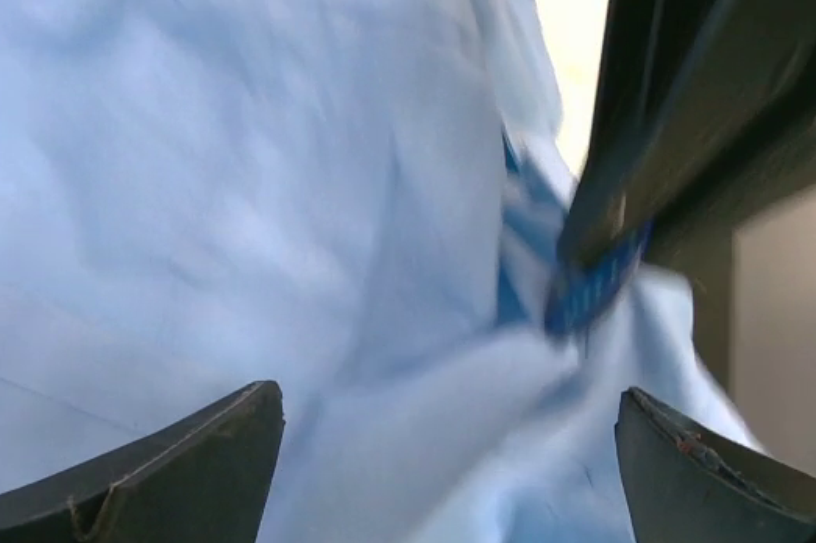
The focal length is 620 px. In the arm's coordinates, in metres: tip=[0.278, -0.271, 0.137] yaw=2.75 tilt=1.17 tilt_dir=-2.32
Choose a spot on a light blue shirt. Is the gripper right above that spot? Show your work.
Light blue shirt: pixel (239, 177)
Spot straight below the gripper: (405, 400)
Gap right in the image ≈ -0.019 m
Gap up in the image ≈ 0.086 m
Image right, in the arm's axes = (cos(yaw), sin(yaw)) = (cos(2.75), sin(2.75)) = (-0.924, 0.382)
Image up, in the arm's axes = (-sin(yaw), cos(yaw)) = (-0.382, -0.924)
Move = gap right × image right + gap up × image up = -0.019 × (-0.924, 0.382) + 0.086 × (-0.382, -0.924) = (-0.015, -0.087) m
Target = tip + move = (0.278, -0.271) + (-0.015, -0.087) = (0.263, -0.358) m
Distance to move = √((-0.015)² + (-0.087)²) = 0.088 m
Lined up (within 0.02 m)? 0.088 ≥ 0.02, so no
